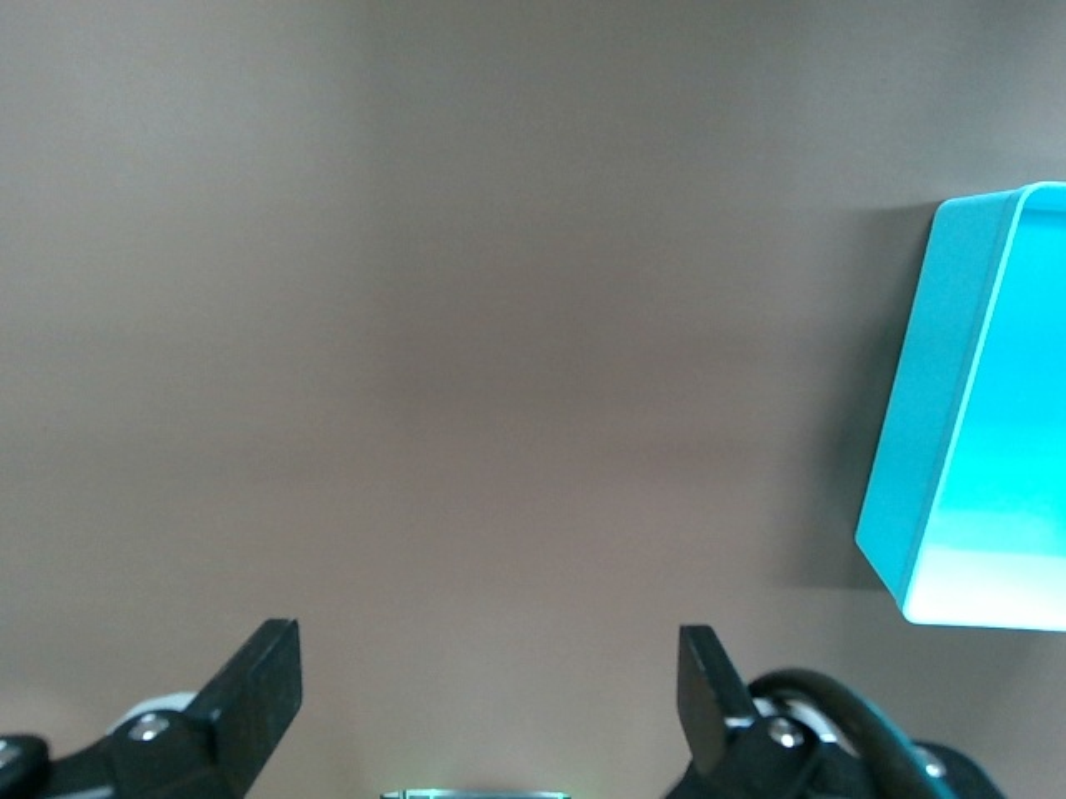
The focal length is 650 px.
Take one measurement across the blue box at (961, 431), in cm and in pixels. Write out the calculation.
True size ≈ 32.5 cm
Edges: (961, 198), (961, 625)
Apparent size = 625 - 198 = 427 px
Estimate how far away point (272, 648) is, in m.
0.134
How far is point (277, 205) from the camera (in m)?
0.485
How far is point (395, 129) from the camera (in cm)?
47.1
